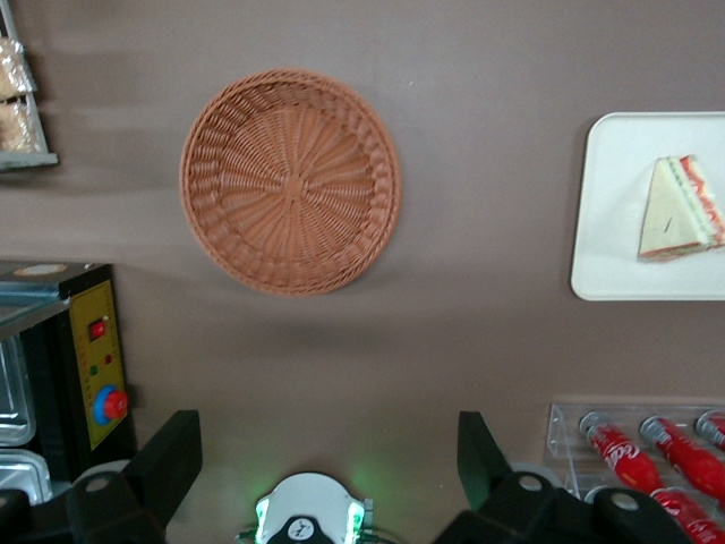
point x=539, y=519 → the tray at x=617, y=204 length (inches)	25
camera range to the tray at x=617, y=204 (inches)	25
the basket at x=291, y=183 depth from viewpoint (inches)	24
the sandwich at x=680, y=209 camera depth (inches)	22
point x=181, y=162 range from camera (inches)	23
